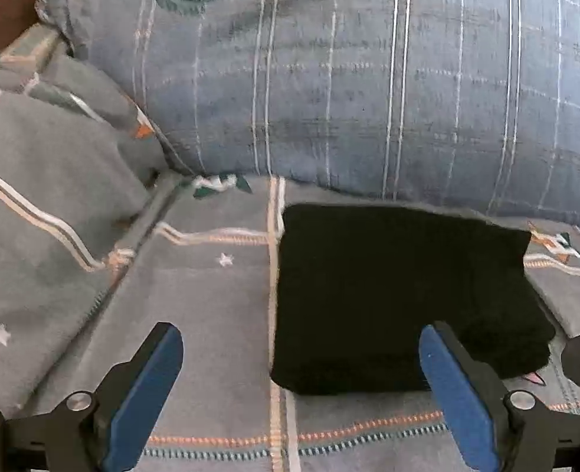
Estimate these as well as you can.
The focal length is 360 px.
Prompt: distance from camera to the bed sheet at [201, 463] in m? Roughly is fine.
Response: 0.17

Prompt: Quick one: depth of the folded black pants at [396, 298] in m? Roughly is fine.
Response: 0.23

Prompt: Find the distance between the grey bedsheet at [24, 256] and the folded black pants at [396, 298]. Answer in m. Roughly is fine.
Response: 0.29

Prompt: What's the distance to the grey bedsheet at [24, 256] from the camera position in m? Roughly is fine.
Response: 0.24

Prompt: Which is closer: the spot at [424, 441], the big blue checked pillow at [408, 67]?
Response: spot at [424, 441]

Prompt: Going by depth from the camera, is the spot at [482, 376] the nearer one relative to the spot at [179, 277]? Return a boolean.
Response: True

